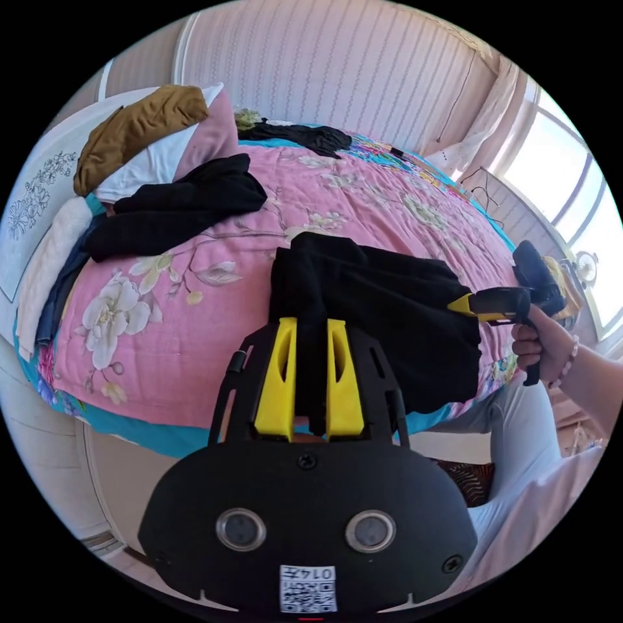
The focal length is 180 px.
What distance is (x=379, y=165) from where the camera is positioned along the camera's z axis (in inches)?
25.85

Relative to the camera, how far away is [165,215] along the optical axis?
7.56 inches

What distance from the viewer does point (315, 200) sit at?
0.34m

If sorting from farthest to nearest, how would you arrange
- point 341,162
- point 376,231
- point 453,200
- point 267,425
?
point 453,200 → point 341,162 → point 376,231 → point 267,425

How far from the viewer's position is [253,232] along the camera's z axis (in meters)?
0.25

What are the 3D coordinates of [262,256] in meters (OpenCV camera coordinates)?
(-0.071, -0.086, 0.240)

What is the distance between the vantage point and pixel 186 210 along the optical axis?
206mm

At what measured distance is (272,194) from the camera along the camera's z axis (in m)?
0.32

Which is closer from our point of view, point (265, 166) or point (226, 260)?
point (226, 260)

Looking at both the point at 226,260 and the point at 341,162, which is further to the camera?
the point at 341,162

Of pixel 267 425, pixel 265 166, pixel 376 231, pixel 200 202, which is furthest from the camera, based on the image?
pixel 265 166

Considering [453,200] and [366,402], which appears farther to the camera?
[453,200]

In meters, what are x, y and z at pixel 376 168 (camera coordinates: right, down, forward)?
(0.252, -0.593, 0.557)

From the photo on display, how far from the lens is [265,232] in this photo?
257mm

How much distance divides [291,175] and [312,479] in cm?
54.3

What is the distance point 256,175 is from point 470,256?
0.61m

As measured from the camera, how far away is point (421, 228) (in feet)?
1.31

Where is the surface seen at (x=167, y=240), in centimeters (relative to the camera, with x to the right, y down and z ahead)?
(-21.5, -11.4, 20.4)

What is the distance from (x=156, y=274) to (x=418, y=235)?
20.74 inches

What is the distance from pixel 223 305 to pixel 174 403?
128 millimetres

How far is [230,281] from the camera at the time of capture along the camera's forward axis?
21.5 centimetres

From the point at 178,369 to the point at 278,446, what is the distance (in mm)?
178
